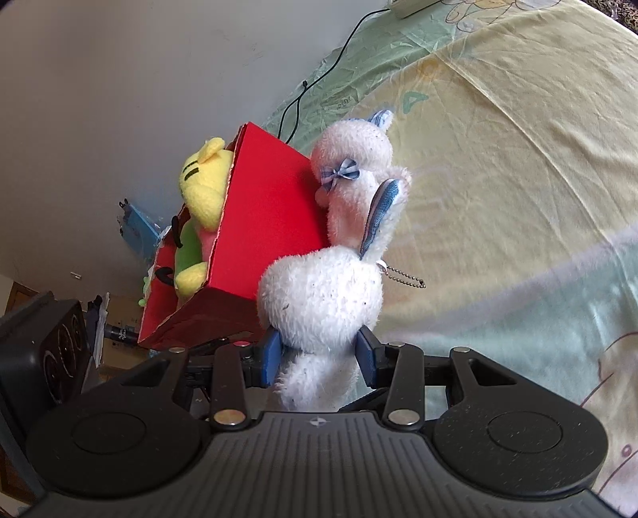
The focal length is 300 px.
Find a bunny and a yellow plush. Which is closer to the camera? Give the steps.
Bunny: pixel (318, 297), depth ≈ 12.4 cm
Yellow plush: pixel (204, 173), depth ≈ 24.1 cm
Depths: 12.4 < 24.1
Closer to the camera: bunny
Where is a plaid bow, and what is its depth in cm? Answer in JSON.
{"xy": [349, 169], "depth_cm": 25.0}
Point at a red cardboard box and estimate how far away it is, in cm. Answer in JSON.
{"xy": [271, 216], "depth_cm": 25.3}
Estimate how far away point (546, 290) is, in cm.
13.3
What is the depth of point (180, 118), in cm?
67.5
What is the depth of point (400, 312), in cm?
21.3
